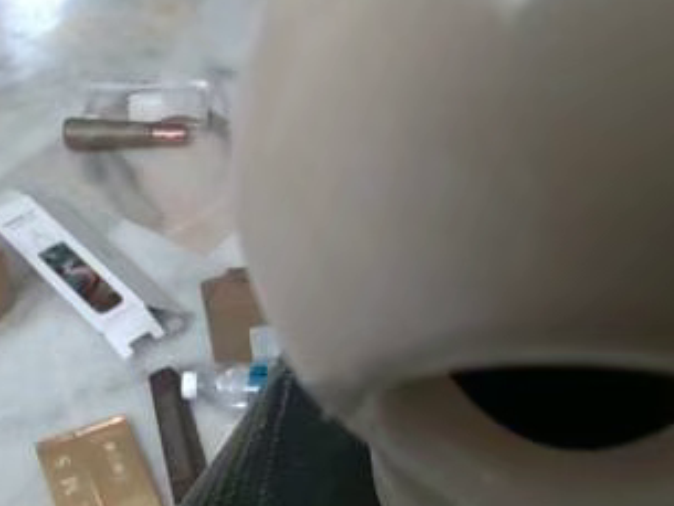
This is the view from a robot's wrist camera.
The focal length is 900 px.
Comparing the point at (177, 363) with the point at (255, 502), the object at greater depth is the point at (177, 363).
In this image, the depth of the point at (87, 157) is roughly 117.2 centimeters.
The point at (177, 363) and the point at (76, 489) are 16.3 centimeters apart.
